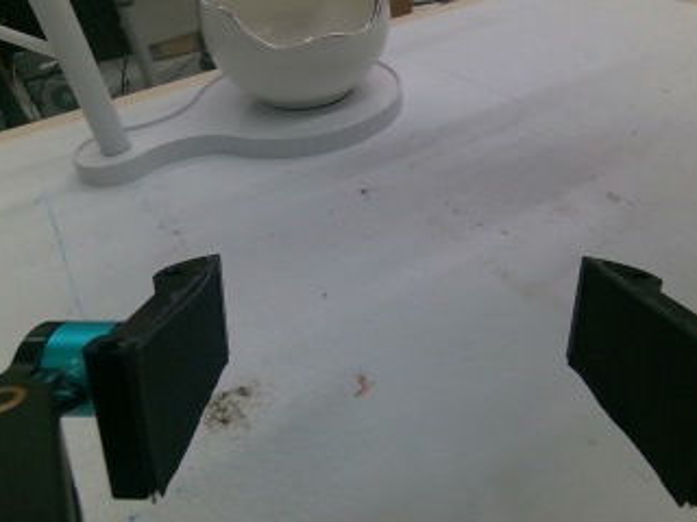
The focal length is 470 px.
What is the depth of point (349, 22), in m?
0.380
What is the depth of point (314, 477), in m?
0.167
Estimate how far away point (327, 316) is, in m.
0.224
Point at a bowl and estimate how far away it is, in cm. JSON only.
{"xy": [292, 53], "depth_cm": 30.4}
